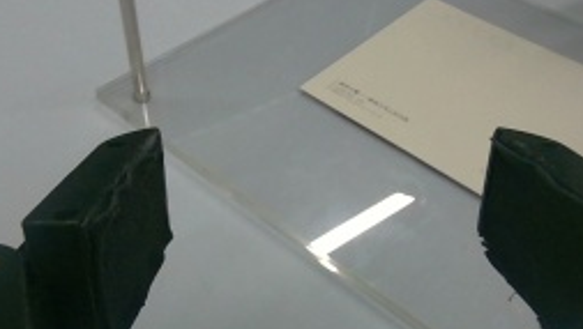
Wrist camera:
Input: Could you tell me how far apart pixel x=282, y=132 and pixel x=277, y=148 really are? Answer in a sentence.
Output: In the real scene, pixel x=282, y=132 and pixel x=277, y=148 are separated by 0.01 metres, point to point.
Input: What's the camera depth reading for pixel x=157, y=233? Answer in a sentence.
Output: Along the camera's viewing axis, pixel x=157, y=233 is 0.10 metres out.
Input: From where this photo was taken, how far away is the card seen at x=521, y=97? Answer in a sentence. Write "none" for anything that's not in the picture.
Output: Measured from the camera, the card seen at x=521, y=97 is 0.25 metres away.
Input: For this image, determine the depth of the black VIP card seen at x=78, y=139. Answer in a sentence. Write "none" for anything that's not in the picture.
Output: none
